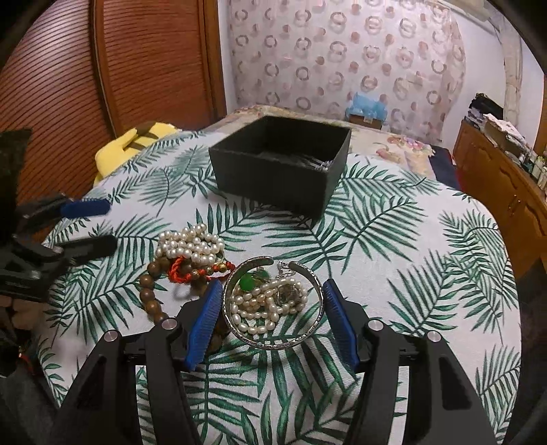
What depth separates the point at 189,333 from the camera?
0.072 m

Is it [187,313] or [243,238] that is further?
[243,238]

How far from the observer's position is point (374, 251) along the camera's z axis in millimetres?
176

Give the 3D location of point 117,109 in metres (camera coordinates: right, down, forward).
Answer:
(-0.670, -0.525, 0.611)

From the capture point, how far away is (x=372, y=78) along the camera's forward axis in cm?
138.4

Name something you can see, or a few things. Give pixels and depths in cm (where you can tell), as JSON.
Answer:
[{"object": "green stone", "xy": [247, 282], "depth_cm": 14.3}, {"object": "black box", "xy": [283, 164], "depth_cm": 17.6}, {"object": "silver cuff bangle", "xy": [273, 304]}, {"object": "pearl strand", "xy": [190, 245]}]

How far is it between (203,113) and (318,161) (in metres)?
1.220

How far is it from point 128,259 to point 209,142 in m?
0.258

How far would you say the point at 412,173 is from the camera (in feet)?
0.843

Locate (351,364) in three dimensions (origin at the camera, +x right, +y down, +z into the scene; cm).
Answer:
(2.9, 5.0, 6.3)

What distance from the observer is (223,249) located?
0.181 meters

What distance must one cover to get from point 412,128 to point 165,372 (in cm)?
221.9

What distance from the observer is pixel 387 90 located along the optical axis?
139.2cm

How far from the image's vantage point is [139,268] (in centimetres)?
17.2

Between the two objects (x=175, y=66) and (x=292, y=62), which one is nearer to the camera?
(x=175, y=66)

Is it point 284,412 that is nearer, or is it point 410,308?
point 284,412

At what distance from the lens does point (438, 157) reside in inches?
35.81

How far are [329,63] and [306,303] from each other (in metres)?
2.098
